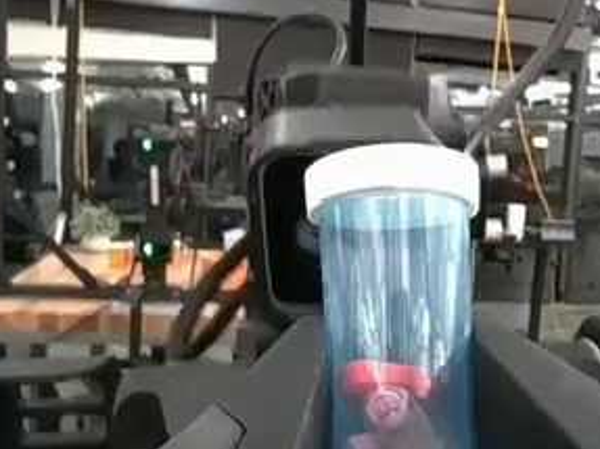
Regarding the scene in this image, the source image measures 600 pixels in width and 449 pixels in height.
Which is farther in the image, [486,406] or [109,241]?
[109,241]

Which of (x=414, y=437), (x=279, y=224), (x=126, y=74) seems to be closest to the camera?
(x=414, y=437)

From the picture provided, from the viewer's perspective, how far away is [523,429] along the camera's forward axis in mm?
76

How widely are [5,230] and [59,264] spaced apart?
20.7 cm

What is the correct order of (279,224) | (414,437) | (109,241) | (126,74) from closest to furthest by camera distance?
1. (414,437)
2. (279,224)
3. (109,241)
4. (126,74)

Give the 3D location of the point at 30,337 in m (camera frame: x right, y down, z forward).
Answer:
(-0.552, 0.233, 1.430)

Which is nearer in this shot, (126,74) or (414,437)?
(414,437)

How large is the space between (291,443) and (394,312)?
0.090 feet

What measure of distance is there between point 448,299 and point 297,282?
0.072 metres

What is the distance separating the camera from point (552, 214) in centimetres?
457.5

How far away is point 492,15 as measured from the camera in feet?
14.833

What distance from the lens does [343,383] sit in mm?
89

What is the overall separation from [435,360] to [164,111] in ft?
13.653

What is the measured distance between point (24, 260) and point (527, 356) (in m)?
1.875

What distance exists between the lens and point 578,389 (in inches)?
2.99

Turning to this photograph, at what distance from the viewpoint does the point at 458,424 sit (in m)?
0.088

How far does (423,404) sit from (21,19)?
3.837 meters

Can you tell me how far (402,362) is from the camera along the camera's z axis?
8.6cm

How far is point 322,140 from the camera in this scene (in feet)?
0.464

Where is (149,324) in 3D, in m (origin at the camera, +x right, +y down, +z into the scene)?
(-0.306, 0.207, 1.418)

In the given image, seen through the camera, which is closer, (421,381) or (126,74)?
(421,381)

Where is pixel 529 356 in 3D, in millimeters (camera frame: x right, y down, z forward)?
(30, 17, 86)

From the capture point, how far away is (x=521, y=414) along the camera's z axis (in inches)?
3.02
